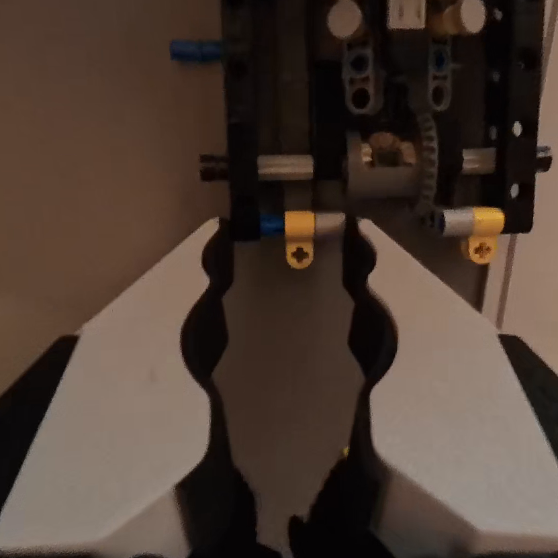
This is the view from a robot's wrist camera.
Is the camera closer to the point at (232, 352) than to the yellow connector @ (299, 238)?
No.

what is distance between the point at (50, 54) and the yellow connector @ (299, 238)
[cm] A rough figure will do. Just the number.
9

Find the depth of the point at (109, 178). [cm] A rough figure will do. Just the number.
16

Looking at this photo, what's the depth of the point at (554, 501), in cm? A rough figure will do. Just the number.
7

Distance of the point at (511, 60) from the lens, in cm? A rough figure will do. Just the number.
13

